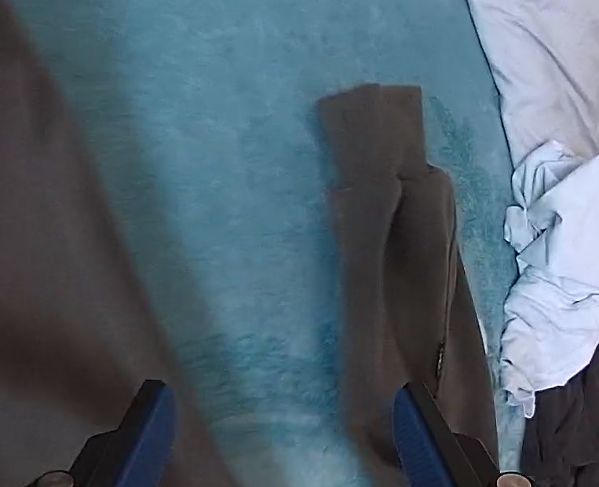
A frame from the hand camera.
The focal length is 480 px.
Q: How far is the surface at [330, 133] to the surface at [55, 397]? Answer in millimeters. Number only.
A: 178
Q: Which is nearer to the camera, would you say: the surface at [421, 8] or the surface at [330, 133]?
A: surface at [330, 133]
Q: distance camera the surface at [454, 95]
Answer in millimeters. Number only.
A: 362
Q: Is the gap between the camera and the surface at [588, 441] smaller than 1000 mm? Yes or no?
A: yes
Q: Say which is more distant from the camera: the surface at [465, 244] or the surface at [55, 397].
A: surface at [465, 244]
